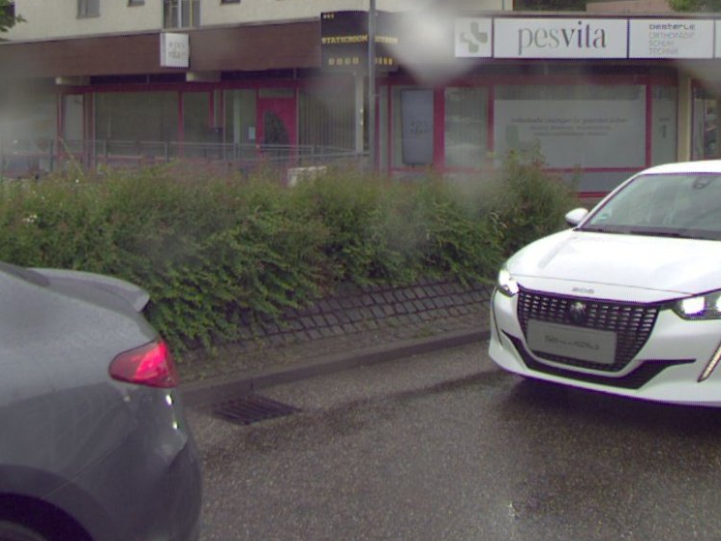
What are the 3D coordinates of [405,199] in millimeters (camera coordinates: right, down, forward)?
(375, -592, 8392)

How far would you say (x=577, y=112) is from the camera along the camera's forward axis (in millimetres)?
22291

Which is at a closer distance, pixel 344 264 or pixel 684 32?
pixel 344 264

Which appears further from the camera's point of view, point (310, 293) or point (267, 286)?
point (310, 293)

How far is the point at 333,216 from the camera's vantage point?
7791mm

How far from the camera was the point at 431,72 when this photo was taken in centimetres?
2153

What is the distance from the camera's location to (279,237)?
7170 mm

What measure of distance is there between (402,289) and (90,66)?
2002 centimetres

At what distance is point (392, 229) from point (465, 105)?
47.1 feet

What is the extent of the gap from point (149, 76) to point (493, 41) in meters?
10.5

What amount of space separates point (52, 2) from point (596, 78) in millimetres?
36779

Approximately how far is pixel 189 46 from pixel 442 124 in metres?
6.84

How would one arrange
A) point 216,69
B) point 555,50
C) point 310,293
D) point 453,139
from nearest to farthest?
point 310,293 < point 555,50 < point 453,139 < point 216,69

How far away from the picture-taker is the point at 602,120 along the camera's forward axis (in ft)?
73.7

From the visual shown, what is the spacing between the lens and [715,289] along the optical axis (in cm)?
543

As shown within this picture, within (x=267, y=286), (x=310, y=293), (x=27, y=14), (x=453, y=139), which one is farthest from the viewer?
(x=27, y=14)

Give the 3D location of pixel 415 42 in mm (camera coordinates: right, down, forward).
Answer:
(1160, -4672, 20328)

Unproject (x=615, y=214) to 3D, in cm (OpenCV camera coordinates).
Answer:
(175, -39, 695)

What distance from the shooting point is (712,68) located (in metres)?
24.2

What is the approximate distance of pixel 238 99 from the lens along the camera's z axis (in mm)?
25627

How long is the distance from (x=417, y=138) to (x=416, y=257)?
1431cm

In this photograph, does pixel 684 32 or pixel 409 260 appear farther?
pixel 684 32

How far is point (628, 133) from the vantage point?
22.8 meters
